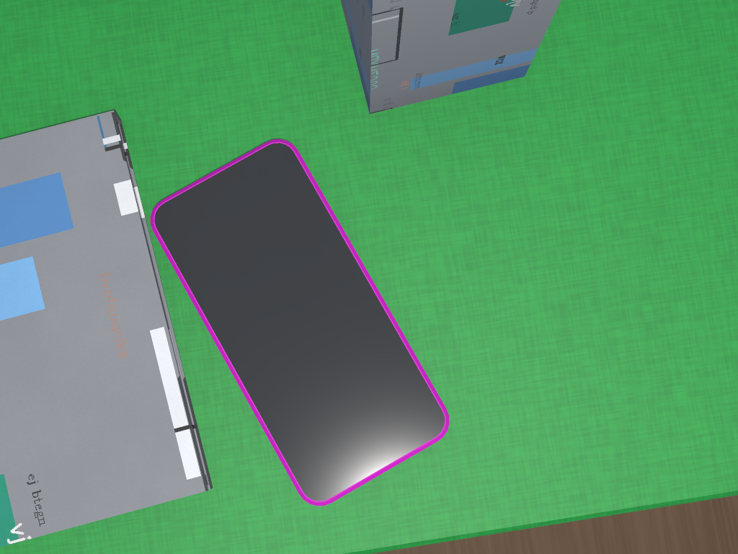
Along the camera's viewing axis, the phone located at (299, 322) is forty-eight centimetres out.
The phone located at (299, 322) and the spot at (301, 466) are six centimetres apart.
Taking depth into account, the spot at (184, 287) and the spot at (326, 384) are seven centimetres apart.
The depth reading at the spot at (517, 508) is forty-eight centimetres.
